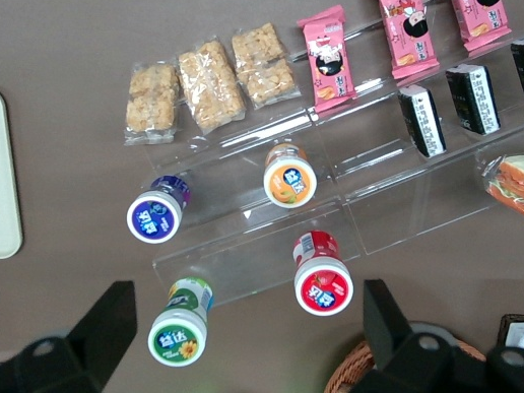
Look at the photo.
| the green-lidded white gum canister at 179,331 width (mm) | 47 |
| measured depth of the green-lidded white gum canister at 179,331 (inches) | 14.8 |
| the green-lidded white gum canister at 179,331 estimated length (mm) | 93 |
